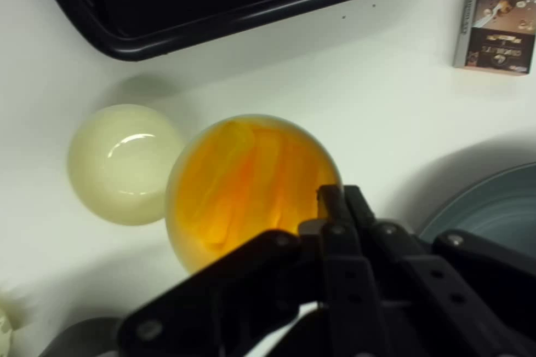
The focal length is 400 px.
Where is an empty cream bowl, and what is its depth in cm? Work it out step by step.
Location: (128, 166)
Endpoints: (105, 219), (139, 105)
Size in pixels = √((139 − 105)² + (219 − 105)²) = 119 px
Real size ≈ 8.1 cm
Depth = focal length × real size / size in pixels = 400 × 8.1 / 119 = 27.2 cm
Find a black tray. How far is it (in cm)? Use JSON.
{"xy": [240, 26], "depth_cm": 26.0}
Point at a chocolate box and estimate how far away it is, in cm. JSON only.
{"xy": [506, 20], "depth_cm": 28.8}
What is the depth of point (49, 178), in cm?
30.1
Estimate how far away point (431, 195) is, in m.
0.328
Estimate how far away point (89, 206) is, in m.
0.271
